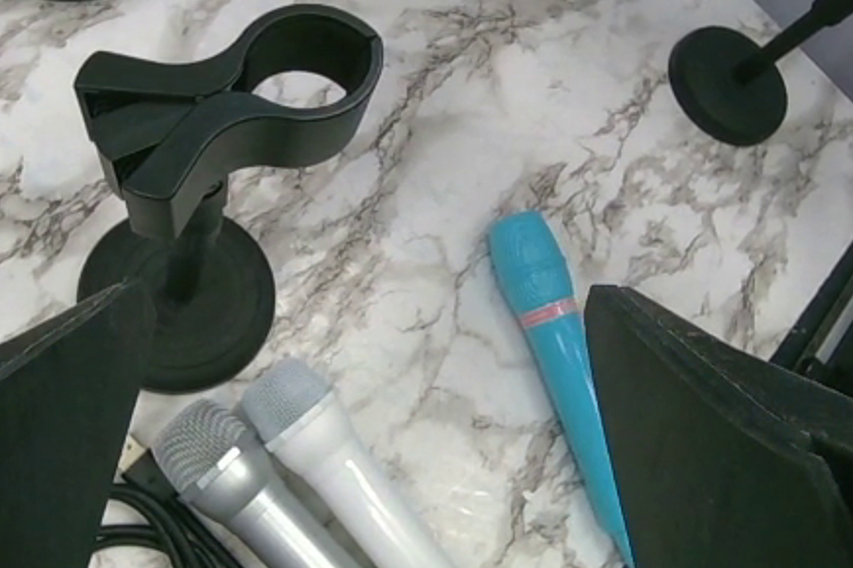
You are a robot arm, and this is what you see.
Which would a vertical shutter slit moving right-to-left across the frame expose first, the white microphone at 293,407 or the teal microphone at 525,254? The teal microphone
If the teal microphone at 525,254 should be pushed toward the white microphone at 293,407, do the fingers go on its right or left side in the camera image? Right
